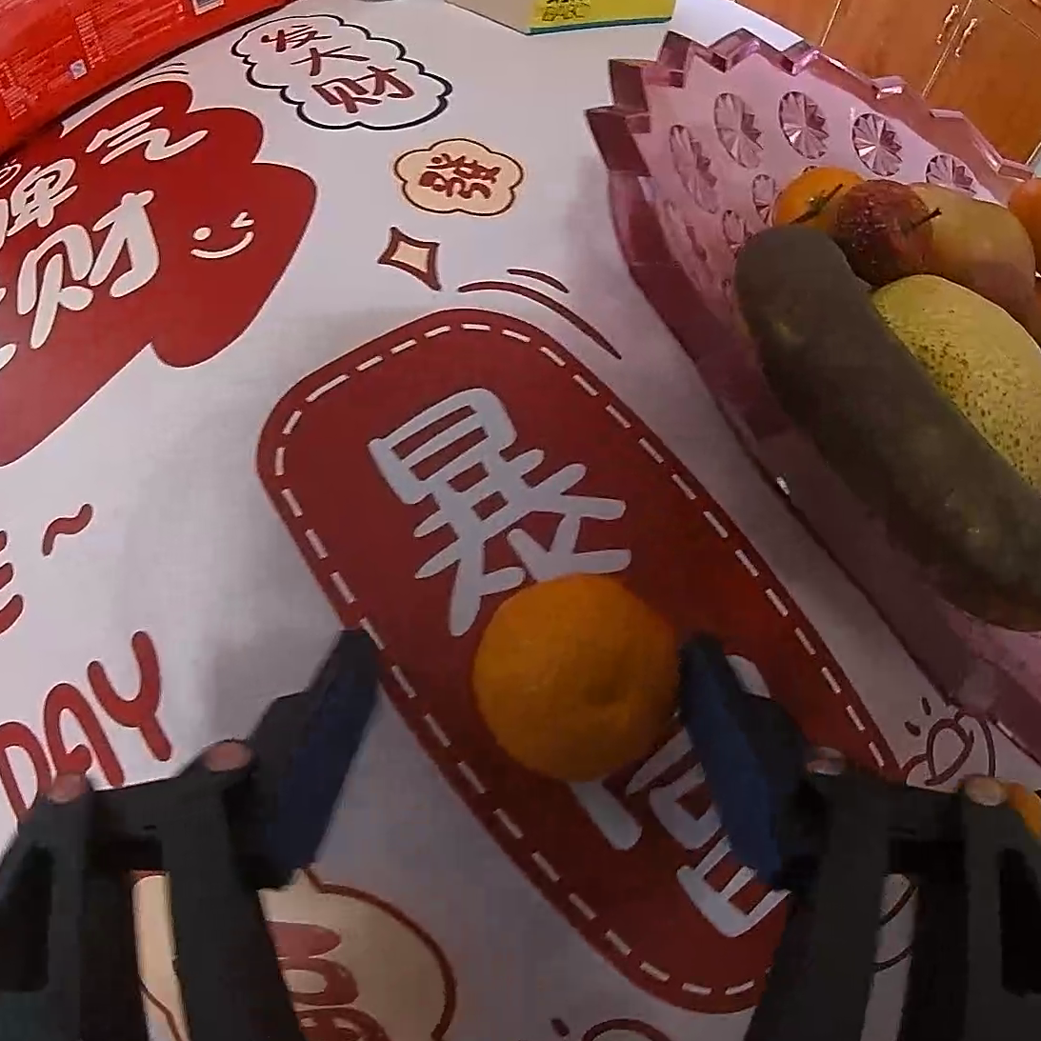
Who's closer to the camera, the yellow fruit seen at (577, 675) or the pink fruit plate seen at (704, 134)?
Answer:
the yellow fruit
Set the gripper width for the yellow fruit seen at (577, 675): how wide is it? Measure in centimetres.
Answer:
4cm
